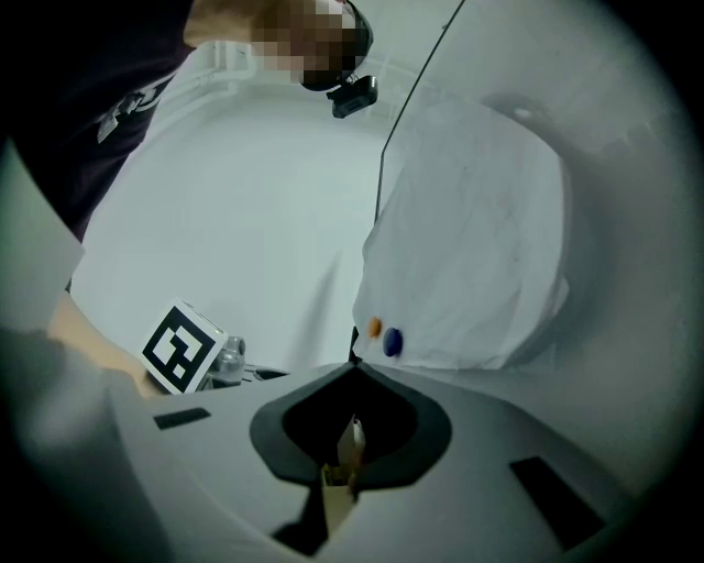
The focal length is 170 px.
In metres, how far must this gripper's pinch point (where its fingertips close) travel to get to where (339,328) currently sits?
0.51

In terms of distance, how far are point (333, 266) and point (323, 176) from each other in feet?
1.92

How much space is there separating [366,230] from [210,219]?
0.76 meters

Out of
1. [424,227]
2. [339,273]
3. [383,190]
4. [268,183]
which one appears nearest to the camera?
[424,227]

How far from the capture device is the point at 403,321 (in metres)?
0.15

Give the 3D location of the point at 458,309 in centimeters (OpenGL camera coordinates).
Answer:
(5.6, -1.7, -8.0)

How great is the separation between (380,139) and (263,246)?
1.45 metres

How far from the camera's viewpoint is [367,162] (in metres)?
1.04

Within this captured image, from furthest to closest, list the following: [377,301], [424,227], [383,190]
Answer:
[383,190] → [377,301] → [424,227]

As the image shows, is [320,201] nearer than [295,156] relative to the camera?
Yes

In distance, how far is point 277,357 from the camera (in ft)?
1.67

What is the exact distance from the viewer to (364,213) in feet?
2.73

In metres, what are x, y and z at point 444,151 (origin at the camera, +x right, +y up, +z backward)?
(0.070, 0.097, -0.098)

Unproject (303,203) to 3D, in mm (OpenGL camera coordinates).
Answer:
(-244, 368, -764)

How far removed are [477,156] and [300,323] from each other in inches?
23.94

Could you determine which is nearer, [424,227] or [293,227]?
[424,227]

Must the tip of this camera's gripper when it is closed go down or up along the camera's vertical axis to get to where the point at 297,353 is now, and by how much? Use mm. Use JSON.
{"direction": "down", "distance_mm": 205}

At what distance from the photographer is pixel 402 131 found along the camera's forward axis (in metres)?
0.31

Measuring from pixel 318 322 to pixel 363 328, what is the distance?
0.37 m

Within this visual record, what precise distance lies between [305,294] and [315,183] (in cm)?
63.0

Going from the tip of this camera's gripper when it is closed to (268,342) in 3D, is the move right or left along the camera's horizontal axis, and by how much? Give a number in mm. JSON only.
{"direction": "left", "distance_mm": 282}

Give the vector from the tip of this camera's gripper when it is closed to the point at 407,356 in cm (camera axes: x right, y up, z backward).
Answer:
(5.4, -1.3, -2.3)

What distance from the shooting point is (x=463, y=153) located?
3.13 inches

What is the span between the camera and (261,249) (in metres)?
0.63

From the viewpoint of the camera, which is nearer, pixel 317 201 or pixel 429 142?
pixel 429 142

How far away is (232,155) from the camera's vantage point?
0.80m

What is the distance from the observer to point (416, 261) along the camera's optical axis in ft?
0.46
